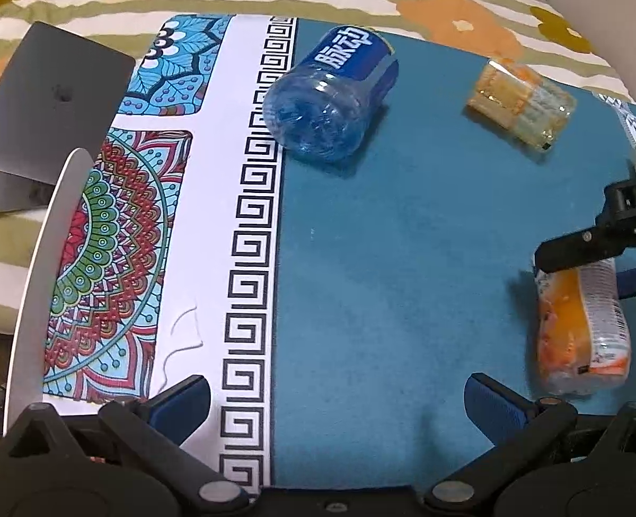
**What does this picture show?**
It shows a robot's gripper over a blue and white patterned mat with a few plastic containers on it.

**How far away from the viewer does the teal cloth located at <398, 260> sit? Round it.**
approx. 0.23 m

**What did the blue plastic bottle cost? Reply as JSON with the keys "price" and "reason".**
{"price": null, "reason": "The photo doesn't show what the bottle cost, so I can't tell."}

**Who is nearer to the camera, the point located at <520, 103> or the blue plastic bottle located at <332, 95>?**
the blue plastic bottle

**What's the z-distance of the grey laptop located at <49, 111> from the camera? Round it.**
approx. 0.41 m

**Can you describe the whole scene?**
A mat with a blue area, a white strip with a black key border and colourful mandala designs lies over a striped, flowered cloth. A blue bottle and two containers with orange on them are on the mat, and another dark gripper reaches in from the right beside one of them. A grey laptop is at the upper left, and black gripper parts fill the bottom edge.

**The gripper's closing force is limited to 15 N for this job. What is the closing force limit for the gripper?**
The closing force limit is 15 N.

